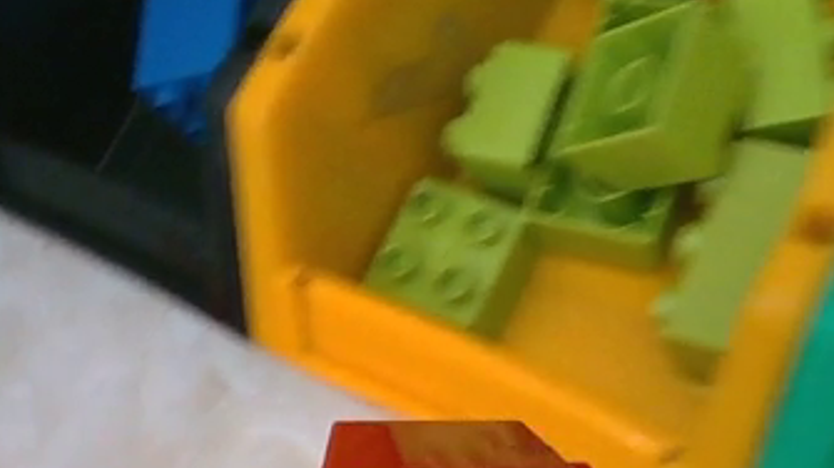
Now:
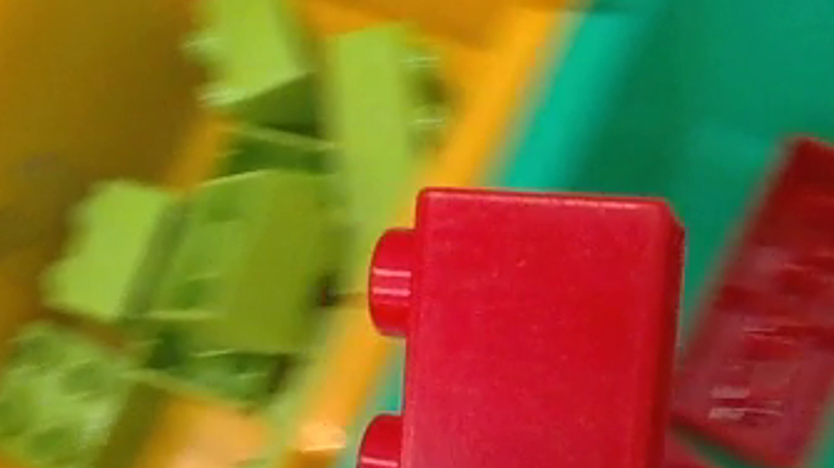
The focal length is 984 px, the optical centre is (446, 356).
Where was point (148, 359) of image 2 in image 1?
[539, 206]
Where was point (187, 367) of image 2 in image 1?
[580, 211]
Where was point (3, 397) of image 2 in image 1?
[402, 243]
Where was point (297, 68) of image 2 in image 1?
out of view
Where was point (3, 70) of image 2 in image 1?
out of view
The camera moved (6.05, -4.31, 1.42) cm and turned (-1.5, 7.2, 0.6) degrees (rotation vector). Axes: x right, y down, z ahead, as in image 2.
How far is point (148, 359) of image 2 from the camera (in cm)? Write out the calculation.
Match in image 1: (539, 206)
Lens distortion: small
Corrected for the turn = (539, 206) rotated by (1.5, -7.2, -0.6) degrees = (413, 180)
Parallax in x = 413 - 148 = 265 px
Pixels from centre = 413 - 446 = -33 px
Depth = (focal length × move right - pixels from centre × move ahead) / parallax = (984 × 6.05 - (-33) × 1.42) / 265 = (5953.2 - (-46.86)) / 265 = 6000.06 / 265 = 22.6 cm
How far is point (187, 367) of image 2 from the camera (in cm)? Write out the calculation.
Match in image 1: (580, 211)
Lens distortion: small
Corrected for the turn = (580, 211) rotated by (1.5, -7.2, -0.6) degrees = (454, 185)
Parallax in x = 454 - 187 = 267 px
Pixels from centre = 454 - 446 = 8 px
Depth = (focal length × move right - pixels from centre × move ahead) / parallax = (984 × 6.05 - 8 × 1.42) / 267 = (5953.2 - 11.36) / 267 = 5941.84 / 267 = 22.3 cm
